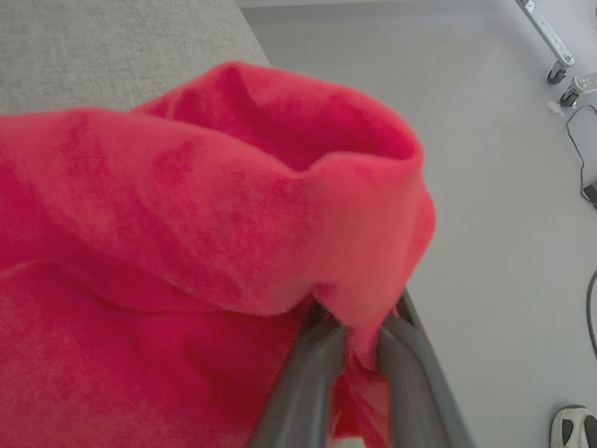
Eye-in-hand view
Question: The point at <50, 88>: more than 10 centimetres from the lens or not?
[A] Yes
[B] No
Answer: A

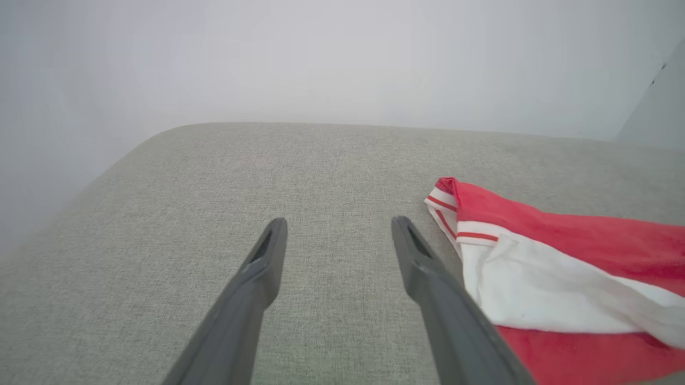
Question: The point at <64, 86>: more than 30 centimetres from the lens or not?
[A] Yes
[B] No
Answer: A

